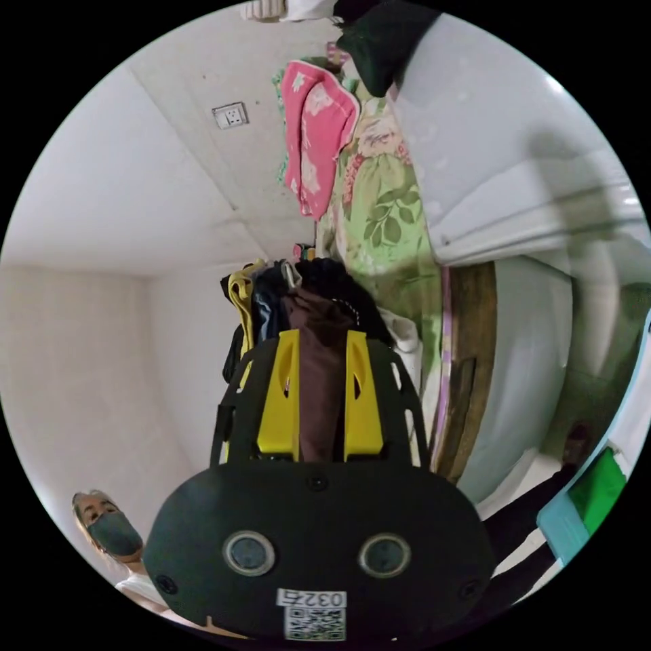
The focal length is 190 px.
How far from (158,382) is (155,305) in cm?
78.9

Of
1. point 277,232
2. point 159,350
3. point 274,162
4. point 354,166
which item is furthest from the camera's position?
point 159,350

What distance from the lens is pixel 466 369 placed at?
0.137 m

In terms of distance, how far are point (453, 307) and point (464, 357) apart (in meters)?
0.044

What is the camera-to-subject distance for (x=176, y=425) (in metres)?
1.556

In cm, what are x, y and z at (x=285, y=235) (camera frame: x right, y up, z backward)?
(-26.2, 60.1, -109.8)

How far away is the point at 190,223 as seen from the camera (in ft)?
2.413

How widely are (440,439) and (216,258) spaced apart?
1641 millimetres

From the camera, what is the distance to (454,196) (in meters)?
0.083

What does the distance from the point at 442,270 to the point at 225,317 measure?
1.678m

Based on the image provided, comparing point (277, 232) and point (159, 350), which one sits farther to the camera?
point (159, 350)

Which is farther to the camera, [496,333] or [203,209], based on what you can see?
[203,209]

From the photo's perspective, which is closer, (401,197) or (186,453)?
(401,197)

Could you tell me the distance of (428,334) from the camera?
5.96 inches

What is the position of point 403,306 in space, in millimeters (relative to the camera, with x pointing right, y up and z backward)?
(74, 24, -176)

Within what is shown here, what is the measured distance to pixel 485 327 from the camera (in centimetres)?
13.5

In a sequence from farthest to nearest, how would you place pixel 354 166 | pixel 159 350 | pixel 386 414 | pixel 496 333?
1. pixel 159 350
2. pixel 354 166
3. pixel 496 333
4. pixel 386 414

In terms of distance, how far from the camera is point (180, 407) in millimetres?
1539

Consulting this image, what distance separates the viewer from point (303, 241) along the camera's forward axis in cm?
120.7

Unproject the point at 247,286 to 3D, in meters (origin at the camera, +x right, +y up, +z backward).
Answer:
(-0.123, 0.069, -0.277)

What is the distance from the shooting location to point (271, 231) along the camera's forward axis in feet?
3.340

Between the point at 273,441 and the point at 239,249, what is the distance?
4.717ft

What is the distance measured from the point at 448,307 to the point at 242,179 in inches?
30.83
